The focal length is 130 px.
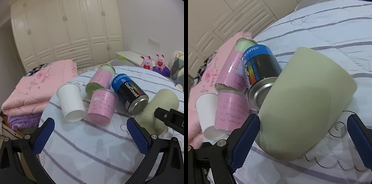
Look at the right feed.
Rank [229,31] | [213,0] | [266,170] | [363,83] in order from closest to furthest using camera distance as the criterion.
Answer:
[363,83], [266,170], [213,0], [229,31]

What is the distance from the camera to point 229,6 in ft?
4.638

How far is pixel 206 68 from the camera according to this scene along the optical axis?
1.213 meters

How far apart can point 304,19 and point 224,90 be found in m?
0.245

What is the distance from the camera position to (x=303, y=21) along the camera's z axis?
0.937ft

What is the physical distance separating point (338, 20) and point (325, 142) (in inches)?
8.90

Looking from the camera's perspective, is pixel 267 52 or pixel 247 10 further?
pixel 247 10

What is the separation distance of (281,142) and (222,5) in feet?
6.165

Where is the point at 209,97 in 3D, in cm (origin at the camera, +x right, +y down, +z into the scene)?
(-16.0, 1.5, 27.2)

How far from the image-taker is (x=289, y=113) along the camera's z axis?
111 millimetres

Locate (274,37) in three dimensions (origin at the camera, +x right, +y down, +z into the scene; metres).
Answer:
(-0.018, -0.141, 0.328)

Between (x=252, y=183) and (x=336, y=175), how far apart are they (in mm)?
126

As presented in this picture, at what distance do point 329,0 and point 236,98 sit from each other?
39.39 inches

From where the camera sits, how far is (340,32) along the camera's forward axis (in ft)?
0.656

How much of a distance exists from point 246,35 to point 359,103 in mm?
1386

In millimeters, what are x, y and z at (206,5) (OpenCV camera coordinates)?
(-1033, -1073, 1288)

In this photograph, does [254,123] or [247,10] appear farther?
[247,10]

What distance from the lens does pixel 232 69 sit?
259mm

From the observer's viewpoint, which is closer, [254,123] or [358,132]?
[358,132]

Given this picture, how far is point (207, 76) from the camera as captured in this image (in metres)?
1.094

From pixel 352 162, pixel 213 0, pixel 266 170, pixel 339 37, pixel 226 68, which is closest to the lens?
pixel 352 162

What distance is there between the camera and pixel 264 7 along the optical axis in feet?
5.134

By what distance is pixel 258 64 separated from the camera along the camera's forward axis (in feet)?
0.624
